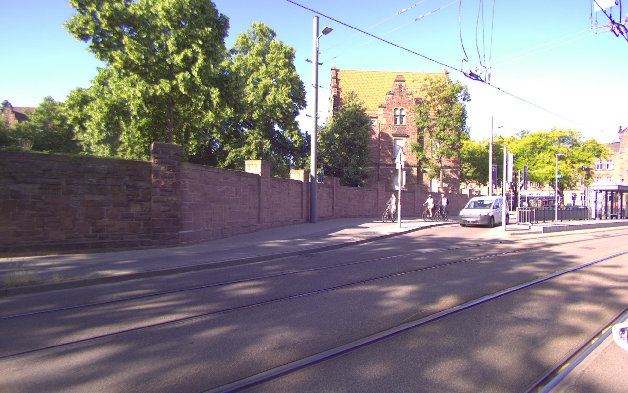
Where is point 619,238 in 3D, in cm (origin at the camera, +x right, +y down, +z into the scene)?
(1268, 159, 1350)

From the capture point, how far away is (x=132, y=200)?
853cm

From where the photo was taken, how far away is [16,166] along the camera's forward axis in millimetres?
7264

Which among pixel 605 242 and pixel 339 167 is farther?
pixel 339 167

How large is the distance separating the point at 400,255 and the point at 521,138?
52.7 metres

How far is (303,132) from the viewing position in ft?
117

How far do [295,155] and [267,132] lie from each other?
12.0 feet

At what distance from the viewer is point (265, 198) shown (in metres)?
13.3

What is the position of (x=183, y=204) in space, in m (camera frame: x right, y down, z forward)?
(-3.82, 0.15, 9.30)

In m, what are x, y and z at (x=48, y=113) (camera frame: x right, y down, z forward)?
(-50.91, -15.58, 61.30)

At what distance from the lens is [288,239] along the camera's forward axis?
10556 millimetres

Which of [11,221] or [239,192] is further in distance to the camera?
[239,192]

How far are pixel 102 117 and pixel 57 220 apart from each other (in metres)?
8.67

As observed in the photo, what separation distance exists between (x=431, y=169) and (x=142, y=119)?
3165 cm

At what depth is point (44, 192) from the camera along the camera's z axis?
24.8 feet

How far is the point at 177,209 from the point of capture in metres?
9.13

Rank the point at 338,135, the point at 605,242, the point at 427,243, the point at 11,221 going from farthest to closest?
1. the point at 338,135
2. the point at 605,242
3. the point at 427,243
4. the point at 11,221

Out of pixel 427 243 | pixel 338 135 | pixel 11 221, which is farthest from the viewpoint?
pixel 338 135

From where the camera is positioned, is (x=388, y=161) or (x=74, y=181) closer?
(x=74, y=181)

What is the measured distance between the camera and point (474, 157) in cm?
5993

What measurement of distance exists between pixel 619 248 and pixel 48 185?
16.8 meters

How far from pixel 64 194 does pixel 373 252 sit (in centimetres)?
799

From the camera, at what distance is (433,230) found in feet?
51.1
